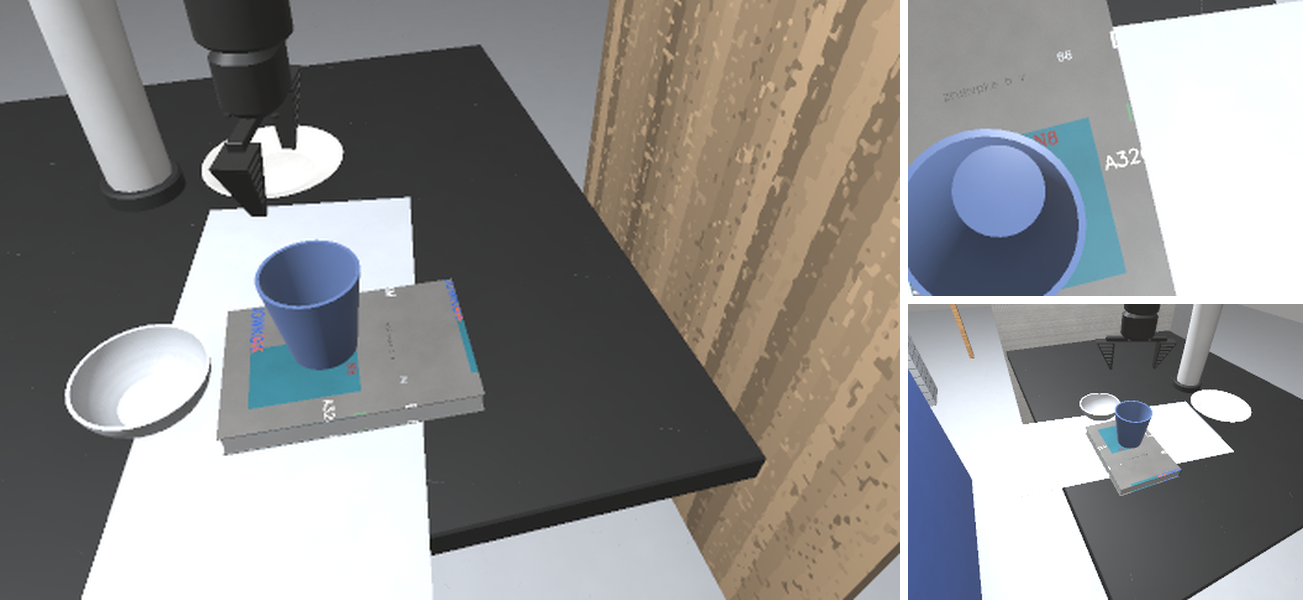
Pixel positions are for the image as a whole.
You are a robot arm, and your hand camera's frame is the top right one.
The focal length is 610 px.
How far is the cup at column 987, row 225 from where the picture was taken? Looks like 31.6 cm.
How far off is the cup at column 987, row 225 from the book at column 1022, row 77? approx 8.0 cm
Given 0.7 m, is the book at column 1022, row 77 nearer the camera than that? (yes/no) yes
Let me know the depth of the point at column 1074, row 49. Approximately 31.5 cm.
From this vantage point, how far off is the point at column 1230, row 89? Maybe 34.9 cm.
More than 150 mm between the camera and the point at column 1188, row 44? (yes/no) yes
